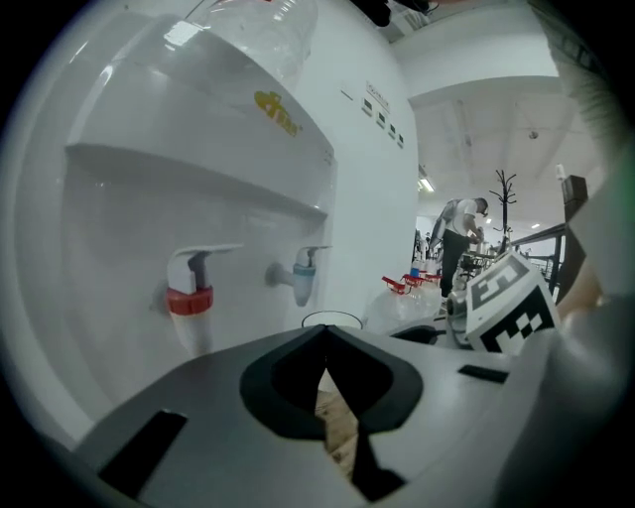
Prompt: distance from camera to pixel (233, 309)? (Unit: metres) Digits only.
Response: 0.130

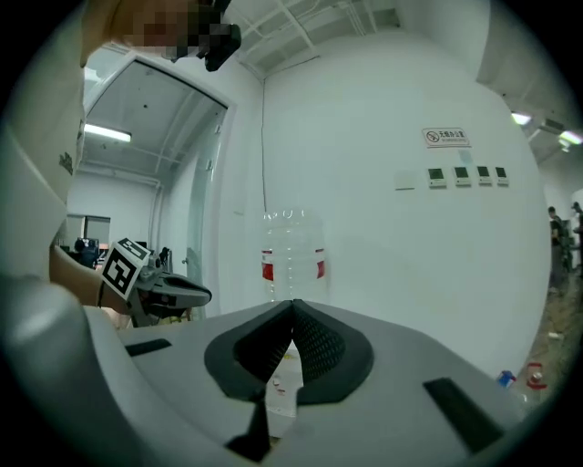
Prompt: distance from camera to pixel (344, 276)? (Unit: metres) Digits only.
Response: 0.606

